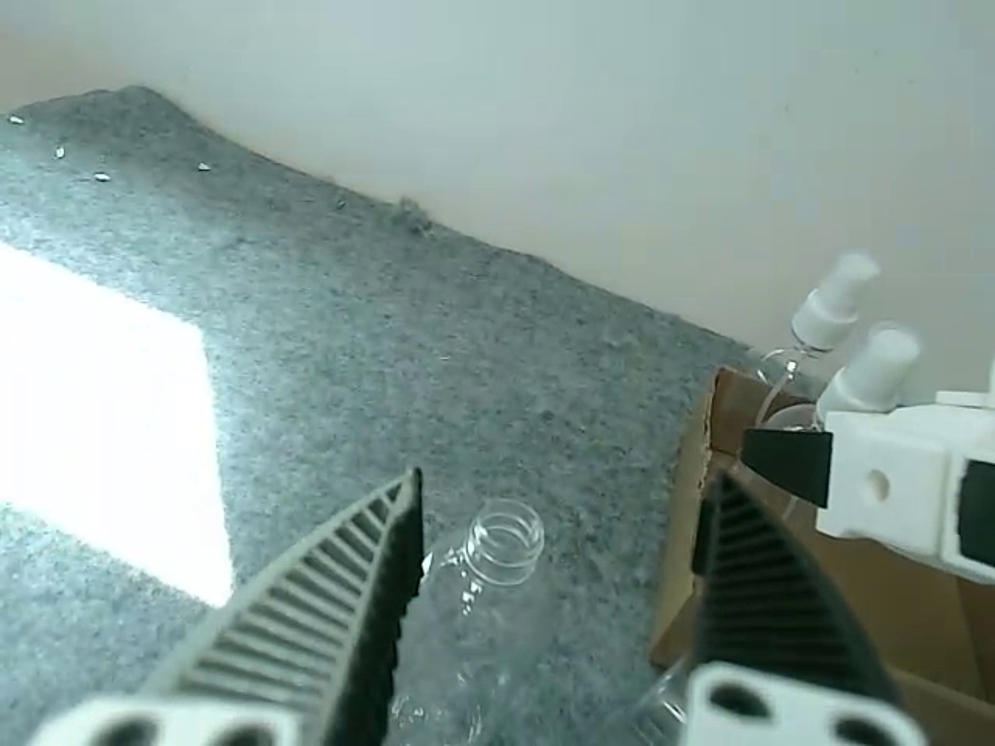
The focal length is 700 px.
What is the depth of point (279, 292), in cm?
42.8
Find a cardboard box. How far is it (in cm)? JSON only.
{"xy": [927, 620], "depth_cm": 34.6}
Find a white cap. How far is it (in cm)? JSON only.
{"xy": [827, 314], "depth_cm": 30.0}
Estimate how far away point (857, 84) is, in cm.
40.1
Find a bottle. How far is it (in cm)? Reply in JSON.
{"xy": [488, 568], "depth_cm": 19.6}
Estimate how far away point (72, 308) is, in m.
0.377
